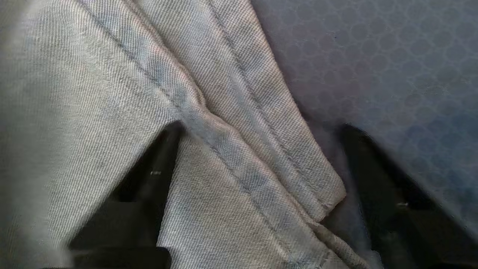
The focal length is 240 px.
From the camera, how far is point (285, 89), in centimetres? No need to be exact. That's 12 cm.
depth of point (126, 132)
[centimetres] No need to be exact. The camera is 12 cm from point (126, 132).
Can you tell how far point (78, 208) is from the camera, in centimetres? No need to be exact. About 14 cm.
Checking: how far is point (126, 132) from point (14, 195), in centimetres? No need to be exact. roughly 10 cm
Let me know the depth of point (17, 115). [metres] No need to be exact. 0.14 m or so.
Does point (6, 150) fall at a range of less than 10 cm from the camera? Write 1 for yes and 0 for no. 0
